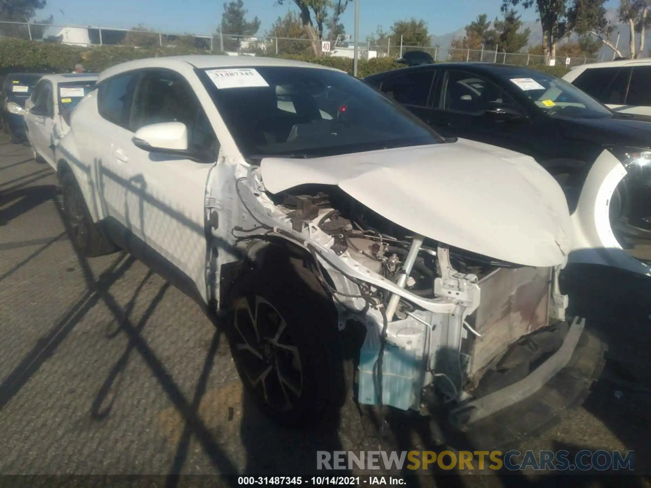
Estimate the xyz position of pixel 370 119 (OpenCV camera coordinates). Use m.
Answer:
(0.31, -0.86, 3.63)

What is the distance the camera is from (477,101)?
5.85 m

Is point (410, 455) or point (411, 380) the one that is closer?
point (411, 380)

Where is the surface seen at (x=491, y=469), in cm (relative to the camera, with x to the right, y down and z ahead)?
(83, 113, 262)

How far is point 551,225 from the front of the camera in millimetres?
2514

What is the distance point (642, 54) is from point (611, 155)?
46137mm

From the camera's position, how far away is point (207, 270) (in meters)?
3.10

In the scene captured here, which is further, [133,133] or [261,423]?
[133,133]

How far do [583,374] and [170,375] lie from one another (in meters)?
2.38

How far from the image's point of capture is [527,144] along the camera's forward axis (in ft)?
17.1

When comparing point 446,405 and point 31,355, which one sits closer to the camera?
point 446,405

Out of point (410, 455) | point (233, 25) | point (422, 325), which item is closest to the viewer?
point (422, 325)

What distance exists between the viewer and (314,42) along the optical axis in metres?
25.0

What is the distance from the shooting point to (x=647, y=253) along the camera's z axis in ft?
17.3

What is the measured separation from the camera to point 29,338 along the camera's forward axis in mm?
3709

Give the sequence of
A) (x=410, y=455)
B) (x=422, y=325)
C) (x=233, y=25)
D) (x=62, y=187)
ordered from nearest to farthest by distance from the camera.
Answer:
(x=422, y=325), (x=410, y=455), (x=62, y=187), (x=233, y=25)

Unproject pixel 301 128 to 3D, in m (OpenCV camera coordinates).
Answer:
(-0.15, -0.72, 3.29)

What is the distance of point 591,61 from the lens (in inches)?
1203

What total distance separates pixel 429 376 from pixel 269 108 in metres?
1.95

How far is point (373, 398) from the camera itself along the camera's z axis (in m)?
2.37

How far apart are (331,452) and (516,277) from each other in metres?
1.29

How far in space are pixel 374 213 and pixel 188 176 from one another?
1162 millimetres

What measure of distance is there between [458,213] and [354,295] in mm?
587
